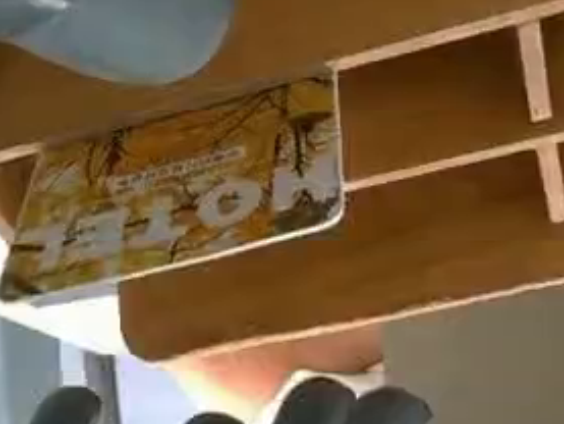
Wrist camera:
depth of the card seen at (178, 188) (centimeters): 13.8
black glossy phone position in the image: No black glossy phone visible
